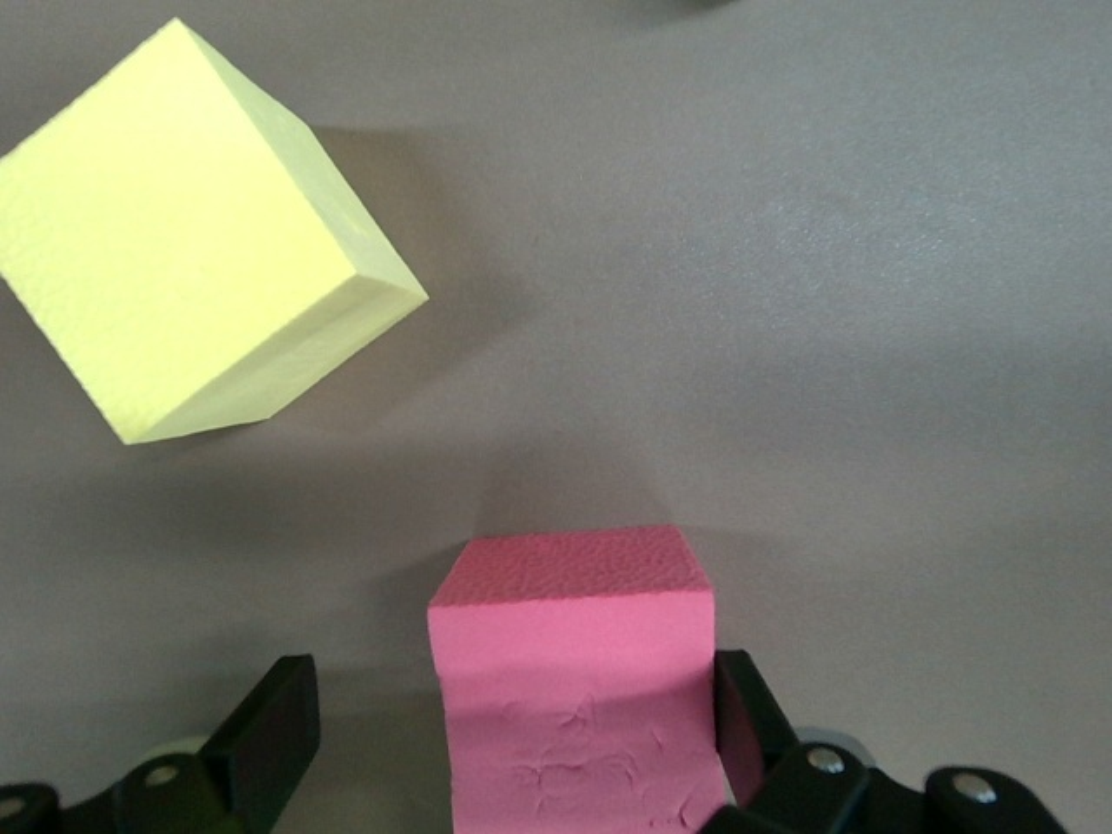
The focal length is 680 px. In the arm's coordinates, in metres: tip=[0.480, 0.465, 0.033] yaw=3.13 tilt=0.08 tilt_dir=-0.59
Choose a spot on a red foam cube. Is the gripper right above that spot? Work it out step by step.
Red foam cube: at (574, 669)
Where the gripper would land: (515, 664)
Gap right in the picture ≈ 0.015 m
Gap up in the picture ≈ 0.010 m
Picture right, in the arm's axes = (cos(yaw), sin(yaw)) = (cos(3.13), sin(3.13)) = (-1.000, 0.012)
Picture up, in the arm's axes = (-sin(yaw), cos(yaw)) = (-0.012, -1.000)
Move = gap right · picture right + gap up · picture up = 0.015 · (-1.000, 0.012) + 0.010 · (-0.012, -1.000) = (-0.015, -0.010) m
Target = tip + move = (0.480, 0.465) + (-0.015, -0.010) = (0.465, 0.455) m
Length of the move = √((-0.015)² + (-0.010)²) = 0.018 m
Lined up (within 0.02 m)? 0.018 < 0.02, so yes
